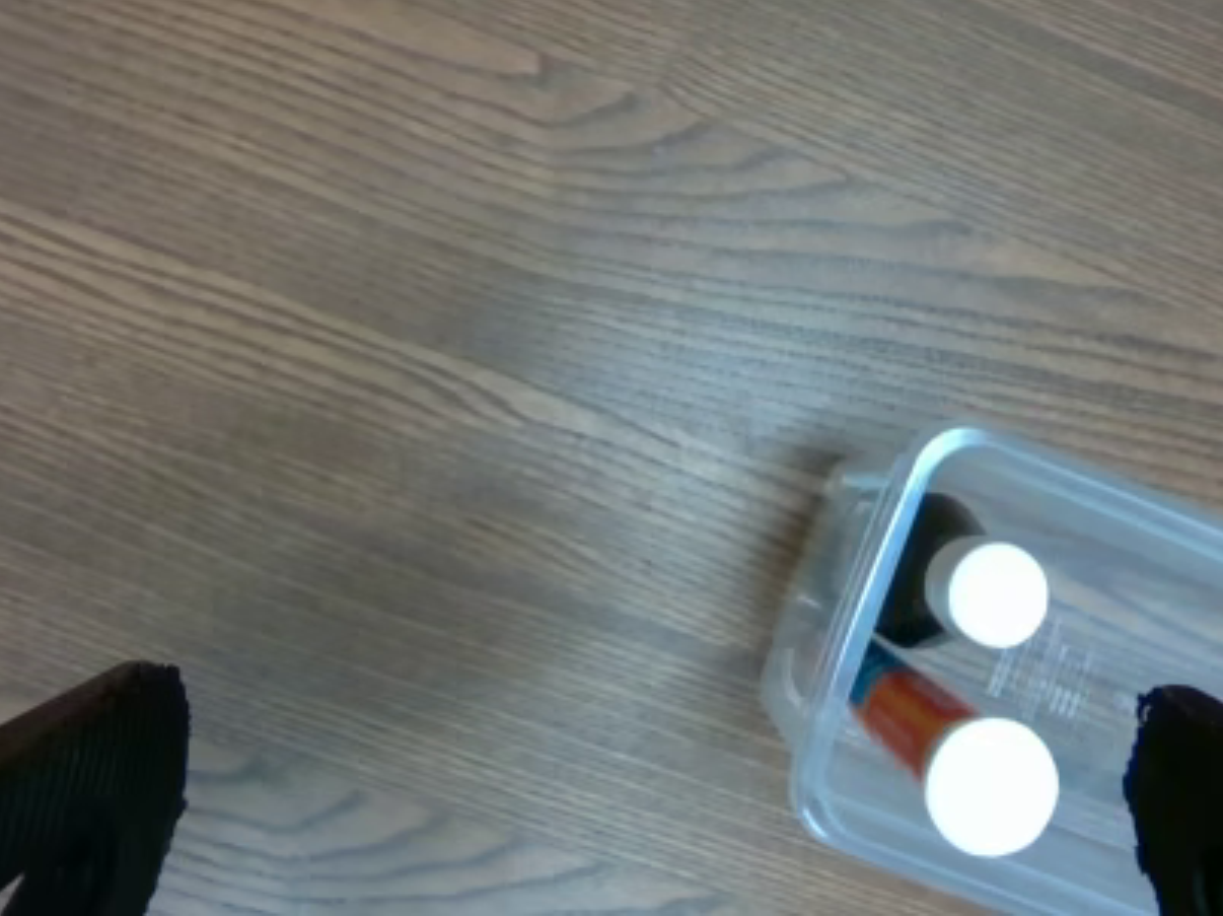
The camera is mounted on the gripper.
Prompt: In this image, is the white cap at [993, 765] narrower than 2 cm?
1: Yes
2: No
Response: 2

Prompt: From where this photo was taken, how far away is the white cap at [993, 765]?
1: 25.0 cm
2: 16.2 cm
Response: 1

